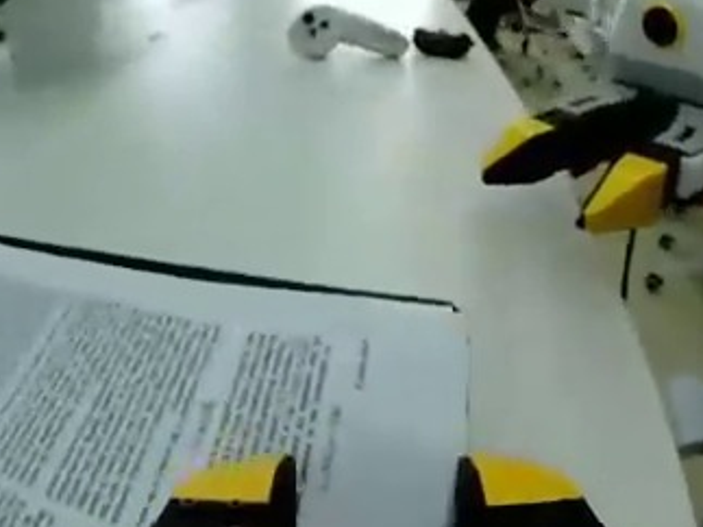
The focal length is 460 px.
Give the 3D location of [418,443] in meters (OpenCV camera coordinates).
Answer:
(0.021, 0.056, 0.136)

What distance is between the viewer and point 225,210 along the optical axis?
0.240 m

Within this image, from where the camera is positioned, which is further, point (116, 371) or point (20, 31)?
point (20, 31)

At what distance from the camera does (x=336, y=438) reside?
13.6cm

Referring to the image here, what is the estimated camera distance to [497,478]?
93 mm

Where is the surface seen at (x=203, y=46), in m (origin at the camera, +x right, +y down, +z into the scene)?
(-0.188, -0.272, 0.515)

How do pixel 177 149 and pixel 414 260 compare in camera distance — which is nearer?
pixel 414 260

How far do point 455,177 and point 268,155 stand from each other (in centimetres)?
12.0

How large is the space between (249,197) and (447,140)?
15.4cm

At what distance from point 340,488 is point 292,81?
14.54 inches

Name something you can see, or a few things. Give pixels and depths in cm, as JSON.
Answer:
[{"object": "document", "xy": [120, 410], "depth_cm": 13.6}]

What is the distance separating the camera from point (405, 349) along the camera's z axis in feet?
0.541

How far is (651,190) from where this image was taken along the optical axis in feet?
0.529

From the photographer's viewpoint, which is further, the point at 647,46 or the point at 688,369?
the point at 688,369

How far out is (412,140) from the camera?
0.318 meters

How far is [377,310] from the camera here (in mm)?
180

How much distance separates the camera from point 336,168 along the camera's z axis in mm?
279

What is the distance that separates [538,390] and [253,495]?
0.120m
